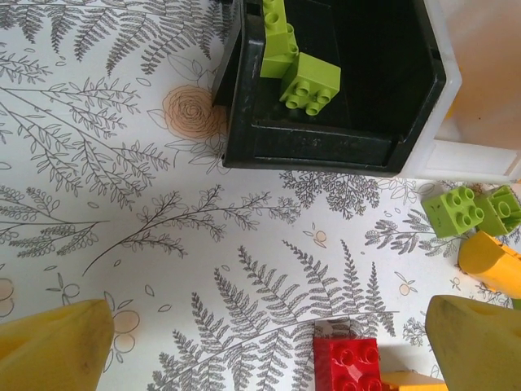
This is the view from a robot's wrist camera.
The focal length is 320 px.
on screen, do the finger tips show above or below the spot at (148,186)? below
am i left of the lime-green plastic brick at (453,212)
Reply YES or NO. YES
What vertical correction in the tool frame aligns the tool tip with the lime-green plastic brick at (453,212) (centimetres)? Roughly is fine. down: 4 cm
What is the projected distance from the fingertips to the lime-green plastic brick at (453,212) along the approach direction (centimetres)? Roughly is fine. 14 cm
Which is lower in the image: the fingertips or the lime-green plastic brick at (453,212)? the fingertips
